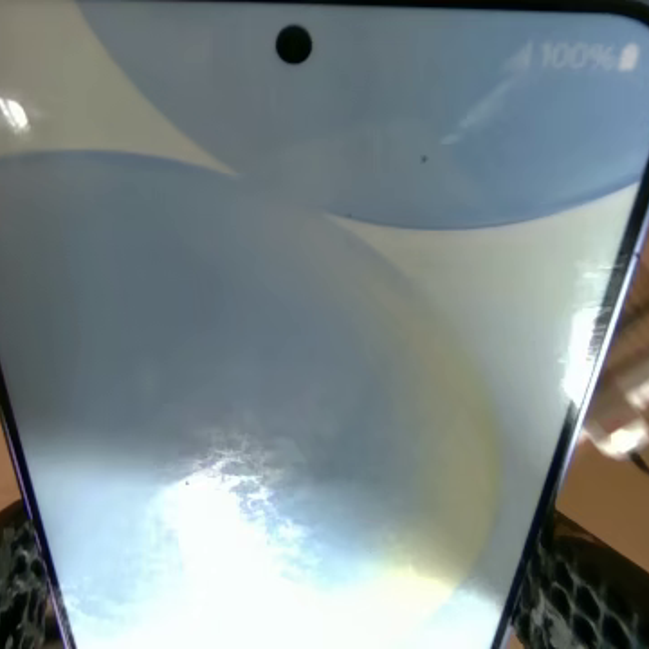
How far would the fingers have to move in a straight line to touch the phone seen at (x=300, y=204)?
[A] 56 mm [B] 26 mm
Answer:
A
